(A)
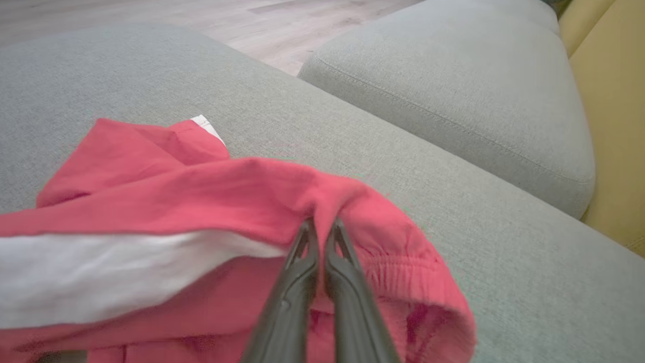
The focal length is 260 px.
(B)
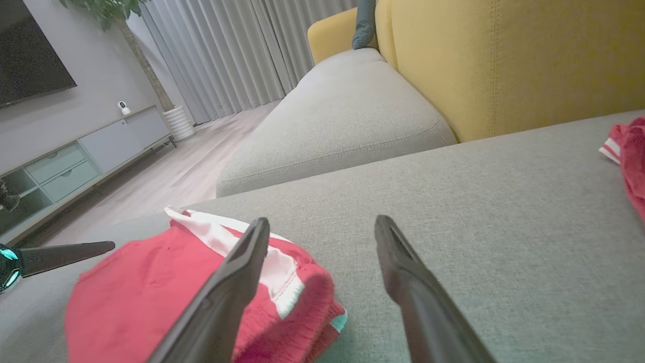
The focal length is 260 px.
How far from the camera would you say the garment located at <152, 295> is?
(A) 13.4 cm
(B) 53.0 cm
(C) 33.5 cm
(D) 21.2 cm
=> D
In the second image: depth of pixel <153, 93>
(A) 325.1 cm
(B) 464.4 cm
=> A
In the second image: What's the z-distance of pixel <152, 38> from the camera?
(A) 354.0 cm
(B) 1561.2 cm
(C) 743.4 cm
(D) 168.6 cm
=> A
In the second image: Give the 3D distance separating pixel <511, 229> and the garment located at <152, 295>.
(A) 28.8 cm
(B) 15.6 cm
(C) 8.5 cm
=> A
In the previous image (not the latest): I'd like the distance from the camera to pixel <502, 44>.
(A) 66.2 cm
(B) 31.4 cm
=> A
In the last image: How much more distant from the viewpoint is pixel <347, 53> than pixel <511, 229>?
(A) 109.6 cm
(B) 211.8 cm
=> B
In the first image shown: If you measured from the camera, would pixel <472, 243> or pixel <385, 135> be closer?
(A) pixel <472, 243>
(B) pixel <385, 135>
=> A
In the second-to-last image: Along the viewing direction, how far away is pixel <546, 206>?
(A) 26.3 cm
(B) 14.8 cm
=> A
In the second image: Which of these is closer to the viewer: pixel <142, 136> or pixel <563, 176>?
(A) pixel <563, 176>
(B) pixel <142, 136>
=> A
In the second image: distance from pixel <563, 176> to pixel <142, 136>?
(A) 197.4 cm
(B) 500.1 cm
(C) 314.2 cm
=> C
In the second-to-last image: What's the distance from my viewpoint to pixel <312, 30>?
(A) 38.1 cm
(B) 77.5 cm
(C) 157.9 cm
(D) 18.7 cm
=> C
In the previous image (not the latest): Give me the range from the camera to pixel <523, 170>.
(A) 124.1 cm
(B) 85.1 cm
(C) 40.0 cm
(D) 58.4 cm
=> C
